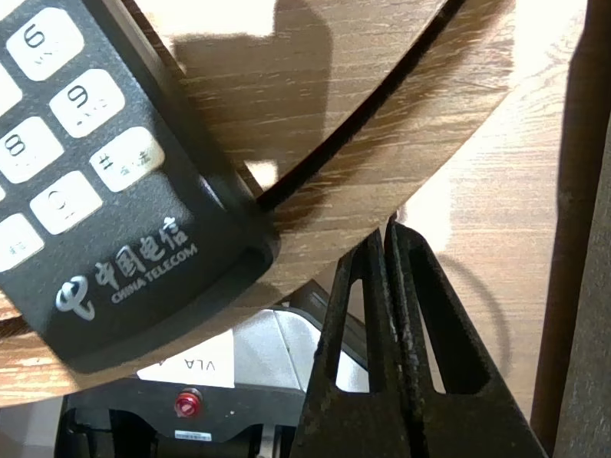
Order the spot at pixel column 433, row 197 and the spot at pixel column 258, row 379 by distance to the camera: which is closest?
spot at pixel column 258, row 379
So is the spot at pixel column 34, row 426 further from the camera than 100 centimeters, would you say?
no
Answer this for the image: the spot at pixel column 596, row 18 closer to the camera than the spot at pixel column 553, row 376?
yes
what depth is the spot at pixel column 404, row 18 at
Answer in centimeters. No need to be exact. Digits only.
10
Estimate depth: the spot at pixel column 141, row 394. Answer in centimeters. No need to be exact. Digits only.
56
